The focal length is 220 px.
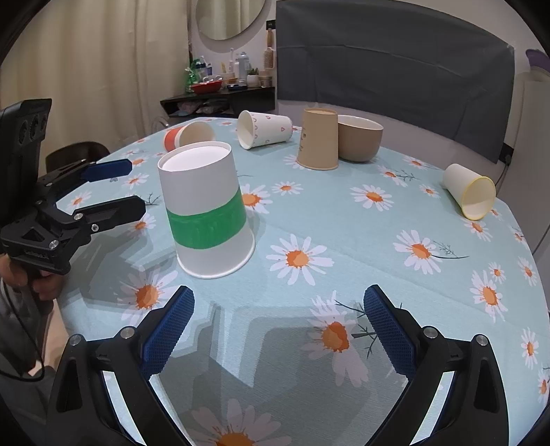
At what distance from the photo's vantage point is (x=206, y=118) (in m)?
0.649

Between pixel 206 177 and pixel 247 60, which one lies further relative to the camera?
pixel 247 60

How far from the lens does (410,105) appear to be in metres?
0.670

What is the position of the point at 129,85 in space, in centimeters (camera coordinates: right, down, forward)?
(-85.3, -81.2, 84.5)

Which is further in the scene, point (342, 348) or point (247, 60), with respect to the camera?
point (247, 60)

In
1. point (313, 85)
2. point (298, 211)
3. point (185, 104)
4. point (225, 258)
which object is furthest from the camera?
point (185, 104)

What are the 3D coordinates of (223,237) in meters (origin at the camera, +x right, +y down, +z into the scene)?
(-0.037, 0.010, 0.152)

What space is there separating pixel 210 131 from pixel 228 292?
293 millimetres

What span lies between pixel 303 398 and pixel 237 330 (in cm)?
6.4

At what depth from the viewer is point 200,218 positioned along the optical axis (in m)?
0.136

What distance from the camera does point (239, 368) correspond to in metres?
0.110

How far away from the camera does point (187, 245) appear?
0.491ft

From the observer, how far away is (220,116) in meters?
0.951

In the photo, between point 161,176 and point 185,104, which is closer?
point 161,176

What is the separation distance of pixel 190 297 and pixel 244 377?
6.1 cm

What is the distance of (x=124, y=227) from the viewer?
0.213 m

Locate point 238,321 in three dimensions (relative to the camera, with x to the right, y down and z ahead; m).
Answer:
(-0.026, 0.068, 0.137)

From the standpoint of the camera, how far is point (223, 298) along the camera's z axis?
15.1 cm

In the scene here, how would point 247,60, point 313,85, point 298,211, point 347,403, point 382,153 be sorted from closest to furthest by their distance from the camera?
1. point 347,403
2. point 298,211
3. point 382,153
4. point 313,85
5. point 247,60

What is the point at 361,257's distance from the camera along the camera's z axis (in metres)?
0.182

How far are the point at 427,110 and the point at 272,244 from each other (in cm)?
92.3

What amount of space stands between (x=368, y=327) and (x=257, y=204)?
0.563 feet

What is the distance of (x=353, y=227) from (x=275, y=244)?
8.4cm
